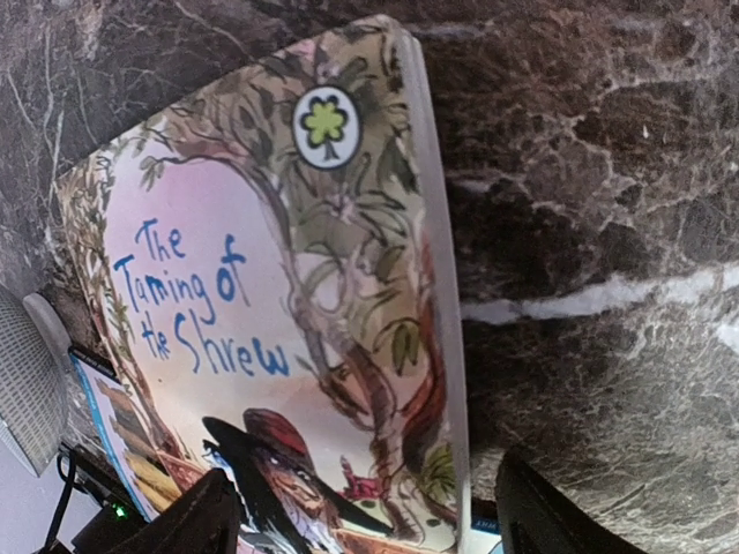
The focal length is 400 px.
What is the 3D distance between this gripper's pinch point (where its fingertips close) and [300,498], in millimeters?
22

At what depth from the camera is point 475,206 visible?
0.07 meters

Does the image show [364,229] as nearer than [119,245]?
Yes

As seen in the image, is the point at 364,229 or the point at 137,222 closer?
the point at 364,229

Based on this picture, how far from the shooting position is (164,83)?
0.08 metres

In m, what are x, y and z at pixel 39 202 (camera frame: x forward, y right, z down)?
(0.129, -0.137, -0.033)

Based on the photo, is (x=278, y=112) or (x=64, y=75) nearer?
(x=278, y=112)

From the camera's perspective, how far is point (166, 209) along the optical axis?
0.272 feet

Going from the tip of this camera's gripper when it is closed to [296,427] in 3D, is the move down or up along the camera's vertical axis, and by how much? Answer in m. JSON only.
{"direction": "up", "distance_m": 0.019}

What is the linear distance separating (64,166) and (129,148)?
0.06 m

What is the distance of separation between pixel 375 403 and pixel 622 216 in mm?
58

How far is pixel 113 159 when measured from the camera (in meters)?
0.09

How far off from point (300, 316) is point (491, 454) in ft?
0.21

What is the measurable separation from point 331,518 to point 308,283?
0.07m

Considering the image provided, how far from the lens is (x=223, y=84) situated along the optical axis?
6.4 cm

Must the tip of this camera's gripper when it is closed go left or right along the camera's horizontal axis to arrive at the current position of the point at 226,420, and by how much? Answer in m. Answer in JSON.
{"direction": "left", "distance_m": 0.040}

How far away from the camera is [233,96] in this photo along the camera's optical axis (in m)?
0.06

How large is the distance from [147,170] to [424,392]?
0.08 m

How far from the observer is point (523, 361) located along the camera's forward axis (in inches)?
3.13

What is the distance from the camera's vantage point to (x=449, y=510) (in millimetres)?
74

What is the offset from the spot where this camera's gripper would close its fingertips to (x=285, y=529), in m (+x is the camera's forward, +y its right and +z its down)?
(0.023, -0.028, 0.031)

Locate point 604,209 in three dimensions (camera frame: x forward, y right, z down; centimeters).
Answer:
(6.1, 4.4, -1.2)

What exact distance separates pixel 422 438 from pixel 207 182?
65 mm

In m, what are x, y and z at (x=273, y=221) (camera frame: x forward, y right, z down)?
(0.070, -0.016, -0.010)

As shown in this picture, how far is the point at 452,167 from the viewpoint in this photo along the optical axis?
2.70 inches
